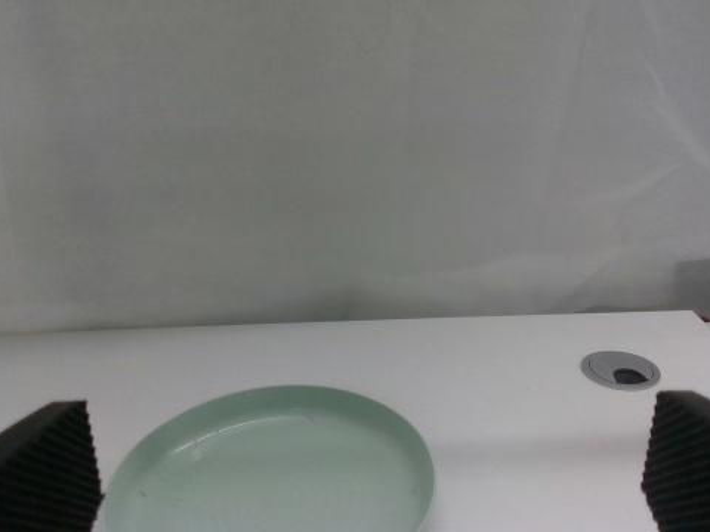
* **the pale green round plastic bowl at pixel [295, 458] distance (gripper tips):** 32 cm
